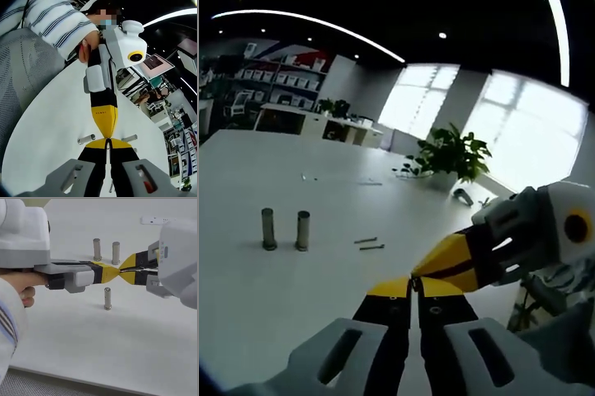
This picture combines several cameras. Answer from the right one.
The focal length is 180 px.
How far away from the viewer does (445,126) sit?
8.872 feet

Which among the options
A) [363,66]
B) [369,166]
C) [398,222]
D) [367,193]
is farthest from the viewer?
[363,66]

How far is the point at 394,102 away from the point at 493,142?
2621mm

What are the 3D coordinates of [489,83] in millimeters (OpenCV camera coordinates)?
(1501, -1945, 2169)

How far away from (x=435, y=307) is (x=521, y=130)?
2745 millimetres

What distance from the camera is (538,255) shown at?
0.376ft

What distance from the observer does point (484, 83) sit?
7.116ft

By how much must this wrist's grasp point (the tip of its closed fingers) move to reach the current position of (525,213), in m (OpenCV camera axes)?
(0.096, -0.049, 0.007)

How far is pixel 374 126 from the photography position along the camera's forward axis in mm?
4195

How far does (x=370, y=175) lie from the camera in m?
0.682

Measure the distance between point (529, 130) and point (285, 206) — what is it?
108.82 inches

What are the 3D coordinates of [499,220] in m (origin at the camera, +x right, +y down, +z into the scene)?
(0.082, 0.018, 0.122)

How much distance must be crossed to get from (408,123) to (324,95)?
2.817m

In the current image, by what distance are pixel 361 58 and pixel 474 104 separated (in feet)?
13.302

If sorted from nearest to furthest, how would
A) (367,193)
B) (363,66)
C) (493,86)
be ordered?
1. (367,193)
2. (493,86)
3. (363,66)

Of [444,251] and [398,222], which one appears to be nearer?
[444,251]

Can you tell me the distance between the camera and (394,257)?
1.057 feet

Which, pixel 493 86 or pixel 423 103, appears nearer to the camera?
pixel 493 86

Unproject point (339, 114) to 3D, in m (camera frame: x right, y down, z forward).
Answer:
(-1.226, -1.727, 3.240)

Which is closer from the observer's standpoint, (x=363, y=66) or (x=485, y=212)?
(x=485, y=212)

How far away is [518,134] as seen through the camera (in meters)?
1.954

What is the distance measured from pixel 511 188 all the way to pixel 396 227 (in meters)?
2.296

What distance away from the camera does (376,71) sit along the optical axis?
14.317 feet

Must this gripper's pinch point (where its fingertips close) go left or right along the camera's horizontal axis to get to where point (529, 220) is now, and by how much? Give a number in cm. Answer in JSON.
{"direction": "right", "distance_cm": 9.9}

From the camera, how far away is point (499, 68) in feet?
6.383

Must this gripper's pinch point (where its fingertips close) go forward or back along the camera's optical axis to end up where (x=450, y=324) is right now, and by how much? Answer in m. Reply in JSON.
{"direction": "back", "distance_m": 0.061}

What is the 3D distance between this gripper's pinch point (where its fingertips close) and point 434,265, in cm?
1.9
